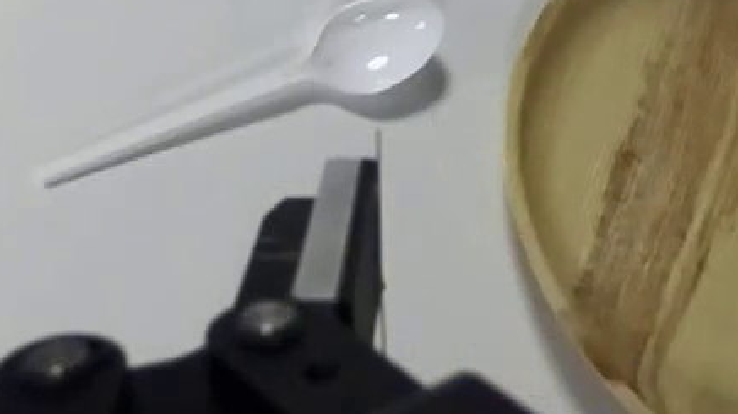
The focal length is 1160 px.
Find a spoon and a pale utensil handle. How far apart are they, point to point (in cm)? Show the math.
Spoon: at (375, 44), depth ≈ 46.7 cm
Pale utensil handle: at (254, 95), depth ≈ 44.3 cm
Offset across the image ≈ 4.9 cm
Depth offset = 46.7 − 44.3 = 2.4 cm
Distance = √(offset across the image² + depth offset²) = √(4.9² + 2.4²) = 5.5 cm
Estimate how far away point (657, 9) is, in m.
0.528
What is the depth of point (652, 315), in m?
0.475
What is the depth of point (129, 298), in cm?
40.0
